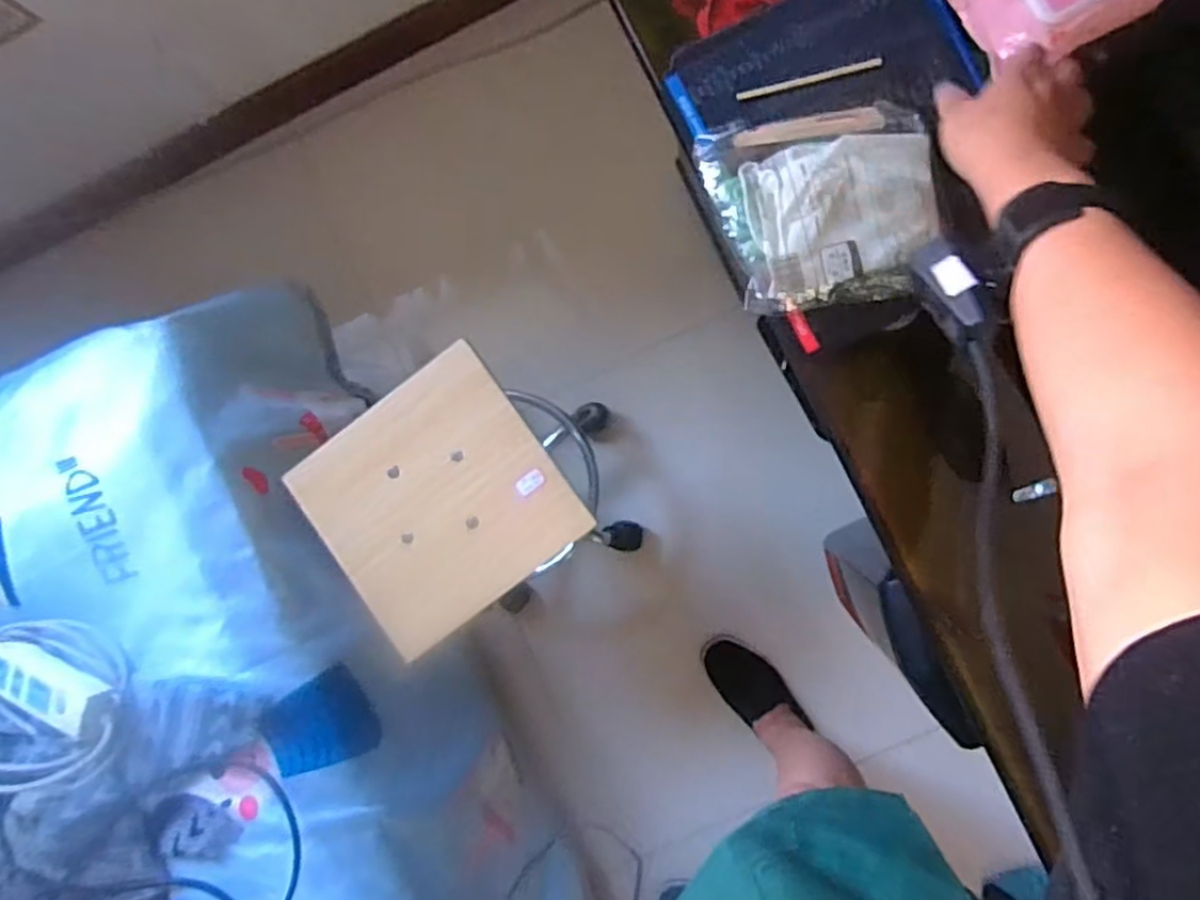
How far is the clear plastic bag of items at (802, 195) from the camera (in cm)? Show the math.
Opposite edges: (713, 214), (932, 176)
True size ≈ 16.3 cm
Size in the image = √((932 − 713)² + (214 − 176)²) = 222 px
Focal length ≈ 730 px
Depth = focal length × true size ÷ size in the image = 730 × 16.3 ÷ 222 = 53.6 cm
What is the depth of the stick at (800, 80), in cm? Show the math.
Opposite edges: (736, 99), (884, 61)
True size ≈ 11.7 cm
Size in the image = √((884 − 736)² + (99 − 61)²) = 153 px
Depth = focal length × true size ÷ size in the image = 730 × 11.7 ÷ 153 = 55.8 cm
